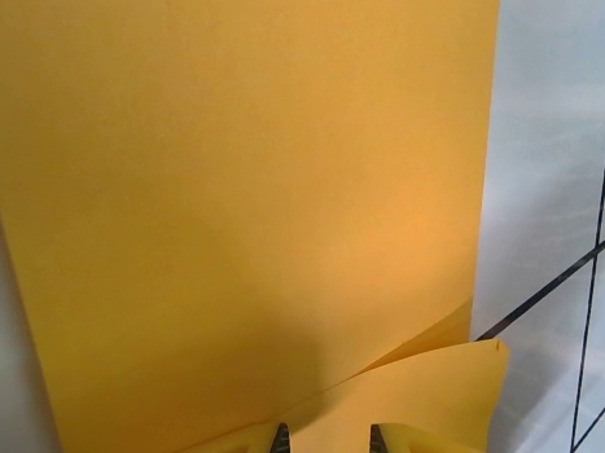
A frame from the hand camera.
Looking at this photo, what's the depth of the spot at pixel (353,334)? Tell me briefly.
I'd say 0.101 m.
Looking at this photo, what's the depth of the spot at pixel (11,404)? Tell me briefly.
I'd say 0.061 m.
Looking at this photo, what's the depth of the spot at pixel (371,214)? Tell me briefly.
I'd say 0.099 m.
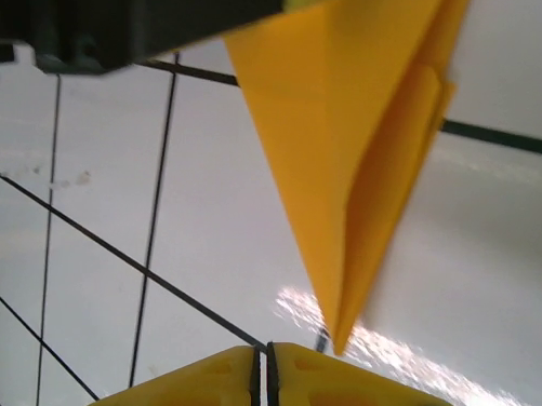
Looking at this photo, what's the depth of the spot at pixel (230,163)? Tell me briefly.
I'd say 0.174 m.
Looking at this photo, what's the depth of the spot at pixel (526,2)? Tell me briefly.
I'd say 0.111 m.
Looking at this photo, what's the depth of the spot at pixel (454,380)? Tell me briefly.
I'd say 0.130 m.
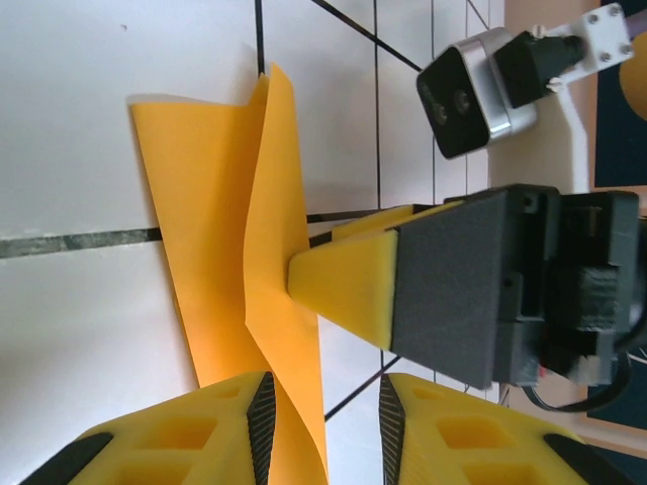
Looking at this photo, what's the depth of the spot at pixel (452,104)? Tell me briefly.
I'd say 0.166 m.
Looking at this photo, what's the depth of the spot at pixel (79,23)? Tell me briefly.
I'd say 0.099 m.
Looking at this photo, what's the depth of the spot at pixel (438,401)? Tell me briefly.
I'd say 0.074 m.
